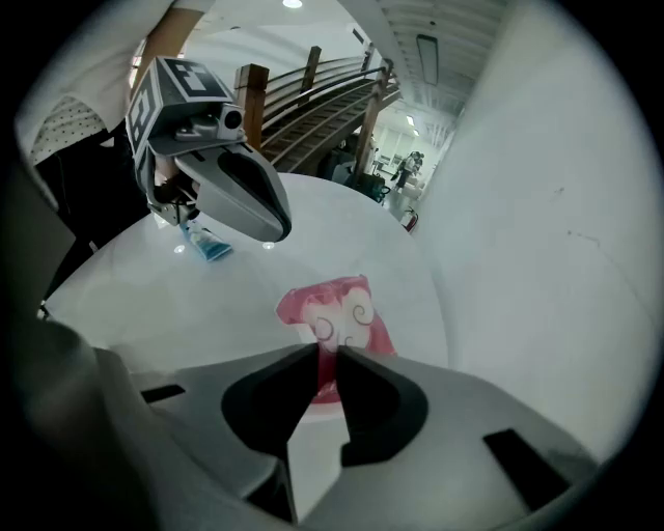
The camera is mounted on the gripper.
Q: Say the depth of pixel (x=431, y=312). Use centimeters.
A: It's roughly 17.7 cm from the lens.
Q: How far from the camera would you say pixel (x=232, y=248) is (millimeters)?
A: That's 188 mm.
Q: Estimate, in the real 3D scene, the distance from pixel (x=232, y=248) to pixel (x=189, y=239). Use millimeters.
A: About 67 mm, straight-line.
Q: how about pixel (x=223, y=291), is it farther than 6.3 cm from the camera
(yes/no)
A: yes
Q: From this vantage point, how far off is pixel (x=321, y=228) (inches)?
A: Close to 10.2 in.
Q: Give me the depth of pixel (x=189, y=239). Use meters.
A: 0.168 m from the camera.
